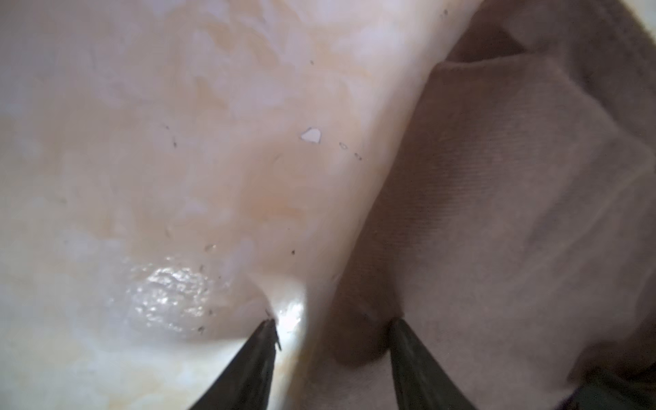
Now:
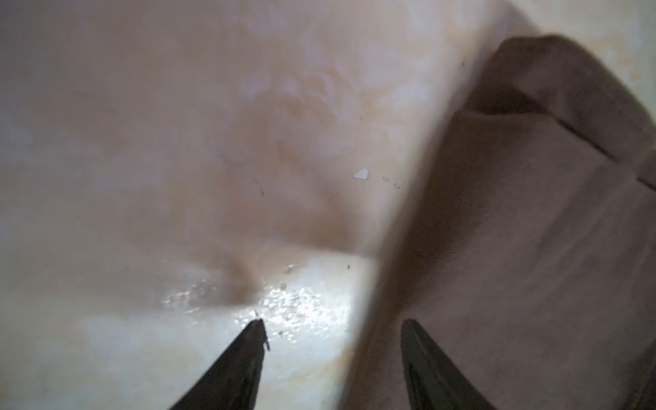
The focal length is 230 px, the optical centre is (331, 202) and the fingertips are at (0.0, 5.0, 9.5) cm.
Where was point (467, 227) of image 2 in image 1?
[434, 202]
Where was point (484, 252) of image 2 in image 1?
[457, 240]
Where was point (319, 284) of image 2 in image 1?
[253, 271]
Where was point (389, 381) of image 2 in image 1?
[328, 396]
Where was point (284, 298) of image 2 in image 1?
[205, 284]
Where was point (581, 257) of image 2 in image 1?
[580, 260]
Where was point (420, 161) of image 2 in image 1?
[388, 127]
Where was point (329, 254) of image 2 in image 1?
[268, 234]
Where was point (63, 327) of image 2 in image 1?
out of view
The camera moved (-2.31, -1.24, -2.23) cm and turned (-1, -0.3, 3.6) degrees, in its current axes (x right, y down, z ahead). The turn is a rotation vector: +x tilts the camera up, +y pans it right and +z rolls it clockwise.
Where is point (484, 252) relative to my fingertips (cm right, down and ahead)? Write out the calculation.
In image 1: (457, 240)
Lens distortion: small
Without the rotation = (457, 240) rotated by (1, 0.3, -3.6) degrees = (460, 228)
Shift in x = 460 - 484 = -24 px
Pixels from centre = 460 - 331 = 129 px
Depth = (focal length * move right - pixels from centre * move ahead) / shift = (230 * (-2.31) - 129 * (-2.23)) / (-24) = (-531.3 - (-287.67)) / (-24) = -243.63 / (-24) = 10.2 cm
Right of the camera ≈ 6.8 cm
Down from the camera ≈ 2.0 cm
Offset = (right, down, depth) - fingertips = (6.8, 2.0, 10.2) - (0.0, 5.0, 9.5) = (6.8, -3.0, 0.7) cm
Between the fingers? no
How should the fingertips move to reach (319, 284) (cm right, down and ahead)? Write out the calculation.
In image 1: (253, 271)
Lens distortion: small
Without the rotation = (253, 271) rotated by (1, 0.3, -3.6) degrees = (259, 271)
Shift in x = 259 - 319 = -60 px
Pixels from centre = 259 - 331 = -72 px
Depth = (focal length * move right - pixels from centre * move ahead) / shift = (230 * (-2.31) - (-72) * (-2.23)) / (-60) = (-531.3 - 160.56) / (-60) = -691.86 / (-60) = 11.5 cm
Right of the camera ≈ -0.6 cm
Down from the camera ≈ 3.8 cm
Offset = (right, down, depth) - fingertips = (-0.6, 3.8, 11.5) - (0.0, 5.0, 9.5) = (-0.6, -1.2, 2.0) cm
Between the fingers? no
